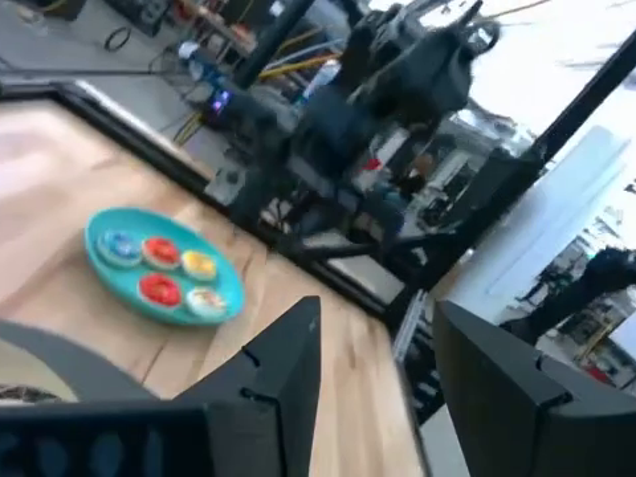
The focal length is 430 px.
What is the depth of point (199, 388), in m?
0.063
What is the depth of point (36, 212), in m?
0.435
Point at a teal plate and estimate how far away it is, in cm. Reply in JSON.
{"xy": [142, 223], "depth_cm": 52.7}
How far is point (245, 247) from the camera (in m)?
0.697
